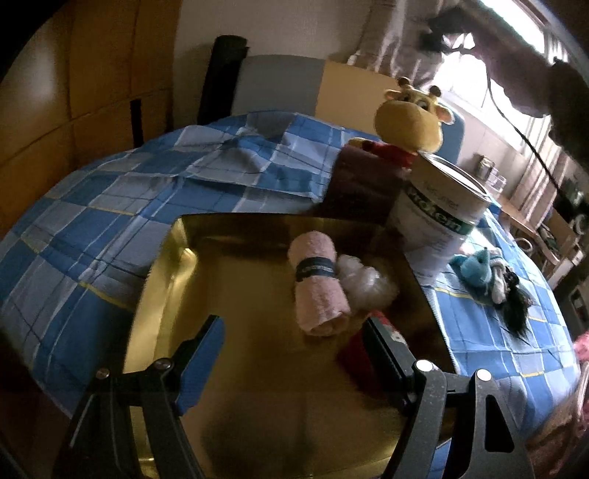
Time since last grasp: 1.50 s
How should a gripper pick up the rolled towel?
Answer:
Squeeze it gently around its middle, near the dark band, and lift it straight up so it stays rolled.
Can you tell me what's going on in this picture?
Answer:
Black gripper fingers reach over a gold-coloured tray holding a few items, set on a bed with blue plaid bedding and a giraffe toy and a tin behind it.
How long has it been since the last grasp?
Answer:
1.50 s
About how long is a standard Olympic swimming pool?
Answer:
An Olympic swimming pool is 50 metres long.
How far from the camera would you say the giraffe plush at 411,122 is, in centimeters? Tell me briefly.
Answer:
Close to 23.9 centimeters.
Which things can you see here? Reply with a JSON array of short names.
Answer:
["gold-coloured tray", "rolled pink towel", "crumpled clear plastic", "red item", "giraffe plush", "white tin", "blue plaid bedding", "small teal toy", "black gripper fingers", "curtains"]
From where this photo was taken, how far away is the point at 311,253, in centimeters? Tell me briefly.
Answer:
It's 24.2 centimeters away.
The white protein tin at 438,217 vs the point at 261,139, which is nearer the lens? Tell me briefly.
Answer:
It's the white protein tin at 438,217.
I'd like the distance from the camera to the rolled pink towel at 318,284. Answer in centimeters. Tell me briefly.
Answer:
Depth: 21.1 centimeters.
